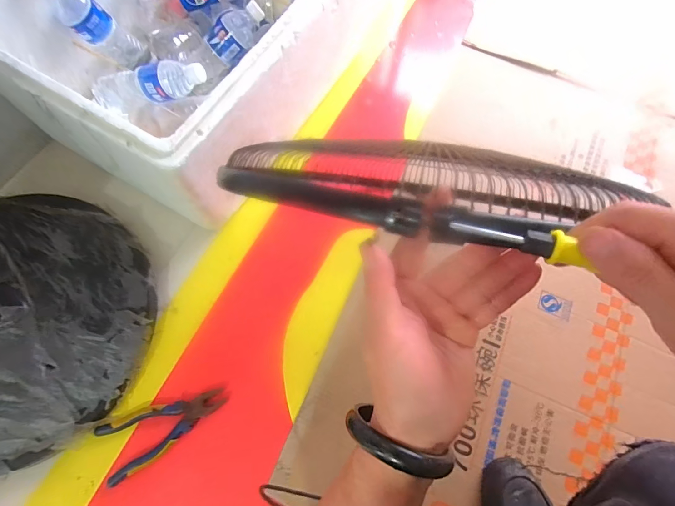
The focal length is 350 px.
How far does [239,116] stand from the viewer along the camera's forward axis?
0.501 meters

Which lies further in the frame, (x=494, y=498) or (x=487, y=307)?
(x=494, y=498)

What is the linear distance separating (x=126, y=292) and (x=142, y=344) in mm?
89

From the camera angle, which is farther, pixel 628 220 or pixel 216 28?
pixel 216 28

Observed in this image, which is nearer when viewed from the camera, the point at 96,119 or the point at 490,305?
the point at 490,305

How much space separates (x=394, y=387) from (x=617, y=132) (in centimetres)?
88.9

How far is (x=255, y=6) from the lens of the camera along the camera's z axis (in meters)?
0.619

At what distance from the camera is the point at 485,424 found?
0.561 metres

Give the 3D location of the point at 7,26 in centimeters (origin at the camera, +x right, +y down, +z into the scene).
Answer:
(-49.8, -34.2, 52.8)

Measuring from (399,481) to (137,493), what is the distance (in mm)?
514

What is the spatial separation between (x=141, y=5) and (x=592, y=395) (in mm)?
1083

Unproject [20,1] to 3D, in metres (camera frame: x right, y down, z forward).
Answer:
(-0.463, -0.368, 0.511)

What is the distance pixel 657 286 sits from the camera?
0.156 meters

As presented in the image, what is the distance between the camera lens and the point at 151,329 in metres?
0.571

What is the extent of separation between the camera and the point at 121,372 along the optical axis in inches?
21.39

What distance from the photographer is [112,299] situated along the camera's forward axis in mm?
558

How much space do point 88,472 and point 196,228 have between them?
41.9cm

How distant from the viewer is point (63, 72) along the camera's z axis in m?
0.623

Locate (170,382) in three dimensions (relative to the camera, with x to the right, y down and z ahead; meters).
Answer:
(-0.270, 0.208, 0.563)

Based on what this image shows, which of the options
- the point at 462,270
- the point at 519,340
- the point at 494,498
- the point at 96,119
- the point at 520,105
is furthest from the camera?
the point at 520,105

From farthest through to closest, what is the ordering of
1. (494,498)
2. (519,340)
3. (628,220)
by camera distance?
(519,340) → (494,498) → (628,220)

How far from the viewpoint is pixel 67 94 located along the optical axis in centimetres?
44.7

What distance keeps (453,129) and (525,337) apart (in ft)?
1.456
